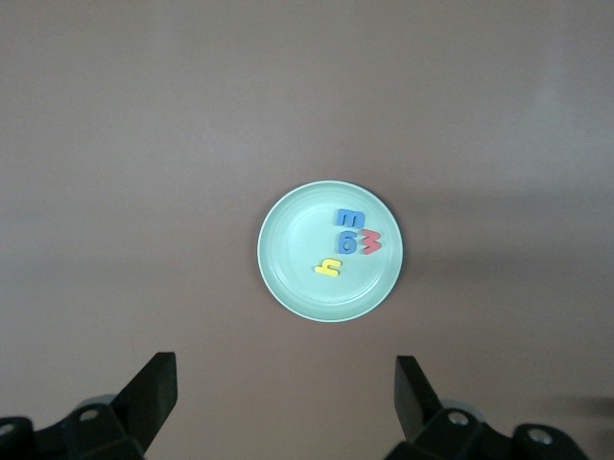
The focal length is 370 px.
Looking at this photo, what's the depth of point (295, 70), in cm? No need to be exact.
50
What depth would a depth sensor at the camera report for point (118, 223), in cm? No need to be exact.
55
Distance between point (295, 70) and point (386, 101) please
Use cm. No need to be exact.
13
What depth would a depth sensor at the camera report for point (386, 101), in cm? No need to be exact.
50
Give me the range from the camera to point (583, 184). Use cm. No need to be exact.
49
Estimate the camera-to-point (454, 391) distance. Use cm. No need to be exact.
56
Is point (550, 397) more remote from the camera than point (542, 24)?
yes
